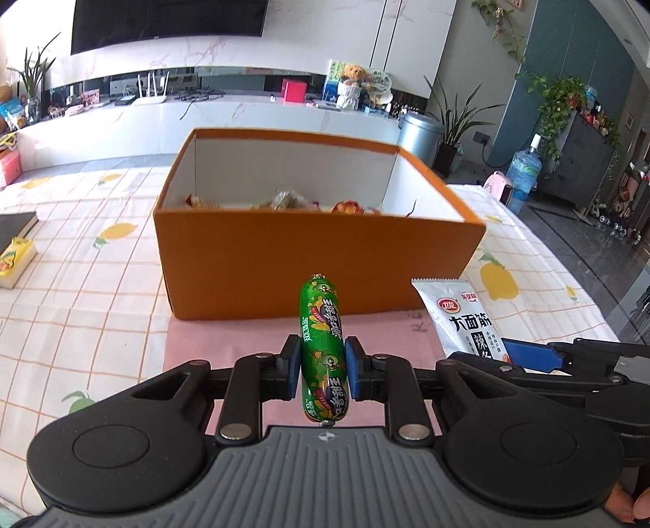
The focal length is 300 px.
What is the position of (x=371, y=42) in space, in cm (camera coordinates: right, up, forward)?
(27.1, 139.6, 144.5)

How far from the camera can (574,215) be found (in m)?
2.409

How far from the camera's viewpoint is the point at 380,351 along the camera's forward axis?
275 millimetres

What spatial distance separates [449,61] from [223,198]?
2.054 metres

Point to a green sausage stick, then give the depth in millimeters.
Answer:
[323,345], 139 millimeters

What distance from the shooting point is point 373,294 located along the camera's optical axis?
0.941ft

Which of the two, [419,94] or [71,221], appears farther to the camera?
[419,94]

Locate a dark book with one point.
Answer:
[14, 228]

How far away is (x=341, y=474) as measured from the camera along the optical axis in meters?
0.049

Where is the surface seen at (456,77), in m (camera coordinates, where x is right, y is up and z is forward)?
(0.922, 1.373, 1.680)

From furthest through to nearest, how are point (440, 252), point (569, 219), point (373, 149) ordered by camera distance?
point (569, 219) → point (373, 149) → point (440, 252)

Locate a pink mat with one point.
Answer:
[195,349]

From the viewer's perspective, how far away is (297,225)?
8.36 inches

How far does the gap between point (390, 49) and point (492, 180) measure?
105.2cm

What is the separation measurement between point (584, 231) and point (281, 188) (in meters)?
3.075

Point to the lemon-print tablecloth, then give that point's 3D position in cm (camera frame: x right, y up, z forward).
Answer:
(81, 284), at (-26.7, -1.4, 25.1)

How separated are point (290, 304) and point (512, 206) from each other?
221.3 cm

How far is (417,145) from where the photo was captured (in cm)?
153.4

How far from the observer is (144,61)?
3.939 feet

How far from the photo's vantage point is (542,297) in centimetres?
39.6

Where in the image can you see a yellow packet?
(14,262)

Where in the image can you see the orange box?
[317, 268]

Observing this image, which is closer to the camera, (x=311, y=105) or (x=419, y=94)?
(x=311, y=105)
